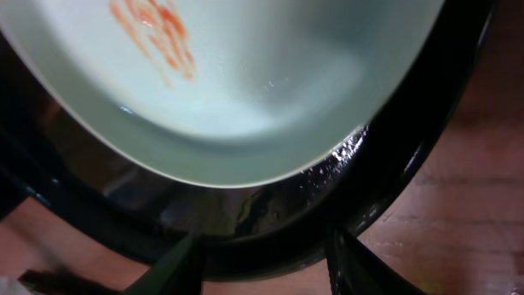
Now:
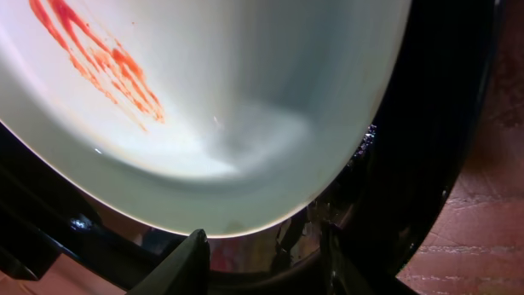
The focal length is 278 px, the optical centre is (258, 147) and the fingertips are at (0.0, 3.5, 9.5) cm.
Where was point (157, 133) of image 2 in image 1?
[182, 90]
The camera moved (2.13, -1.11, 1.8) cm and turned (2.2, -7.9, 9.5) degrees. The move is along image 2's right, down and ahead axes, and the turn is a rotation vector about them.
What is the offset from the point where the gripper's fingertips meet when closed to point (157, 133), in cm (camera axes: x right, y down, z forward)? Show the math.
In image 1: (182, 90)
Lens distortion: small
With the camera's turn undone = (182, 90) rotated by (-2.2, 7.9, -9.5) degrees = (215, 112)
Disparity in x = 215 - 157 = 58 px
Pixels from centre = 215 - 258 = -43 px
Depth = (focal length * move right - pixels from centre * move ahead) / disparity = (278 * 2.13 - (-43) * 1.8) / 58 = (592.14 - (-77.4)) / 58 = 669.54 / 58 = 11.5 cm
Right of the camera = (x - centre x) * depth / focal length = (157 - 258) * 11.5 / 278 = -4.2 cm
Down from the camera = (y - centre y) * depth / focal length = (133 - 147) * 11.5 / 278 = -0.6 cm
Offset = (right, down, depth) - fingertips = (-4.2, -0.6, 11.5) - (0.0, 3.5, 9.5) = (-4.2, -4.1, 2.0) cm
Would closing now pinch that exact spot? no
